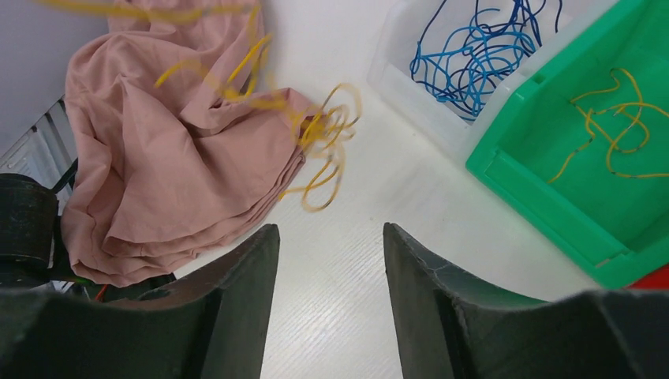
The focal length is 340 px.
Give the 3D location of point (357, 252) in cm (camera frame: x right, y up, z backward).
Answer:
(2.2, -5.3, -29.5)

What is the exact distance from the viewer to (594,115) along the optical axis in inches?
10.28

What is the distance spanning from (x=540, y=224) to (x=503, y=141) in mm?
61

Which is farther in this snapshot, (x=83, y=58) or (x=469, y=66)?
(x=83, y=58)

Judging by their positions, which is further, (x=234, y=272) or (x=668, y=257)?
(x=668, y=257)

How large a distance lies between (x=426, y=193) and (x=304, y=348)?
0.544ft

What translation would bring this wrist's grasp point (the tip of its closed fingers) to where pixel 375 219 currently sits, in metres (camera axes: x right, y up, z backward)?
(0.039, -0.009, -0.150)

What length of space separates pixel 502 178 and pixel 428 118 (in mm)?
74

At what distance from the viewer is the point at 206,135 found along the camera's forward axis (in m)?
0.38

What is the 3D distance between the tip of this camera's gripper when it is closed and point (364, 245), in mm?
152

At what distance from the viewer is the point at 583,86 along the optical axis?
257 mm

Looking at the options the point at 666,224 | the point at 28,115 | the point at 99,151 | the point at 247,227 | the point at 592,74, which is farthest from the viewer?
the point at 28,115

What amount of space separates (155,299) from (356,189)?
25.3 centimetres

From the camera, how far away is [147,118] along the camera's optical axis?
1.192 feet

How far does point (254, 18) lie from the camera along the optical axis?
0.38 meters

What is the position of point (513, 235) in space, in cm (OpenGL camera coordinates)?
(13.8, -3.4, -25.9)

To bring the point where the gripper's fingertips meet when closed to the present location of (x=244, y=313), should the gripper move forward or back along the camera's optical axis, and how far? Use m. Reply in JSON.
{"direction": "back", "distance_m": 0.060}

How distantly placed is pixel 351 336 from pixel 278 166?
0.562ft

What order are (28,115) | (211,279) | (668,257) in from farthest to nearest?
(28,115), (668,257), (211,279)

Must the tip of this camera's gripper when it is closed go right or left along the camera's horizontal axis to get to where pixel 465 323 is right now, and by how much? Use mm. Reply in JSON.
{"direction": "right", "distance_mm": 23}

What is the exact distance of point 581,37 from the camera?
21.0 cm

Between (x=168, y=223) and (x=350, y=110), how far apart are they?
222 millimetres

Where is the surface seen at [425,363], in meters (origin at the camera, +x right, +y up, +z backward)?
(0.022, -0.040, -0.079)

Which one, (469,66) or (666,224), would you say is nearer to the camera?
(666,224)

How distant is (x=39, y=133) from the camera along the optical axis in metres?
0.52

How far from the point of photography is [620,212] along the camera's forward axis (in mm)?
238

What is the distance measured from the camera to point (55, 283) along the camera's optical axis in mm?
342
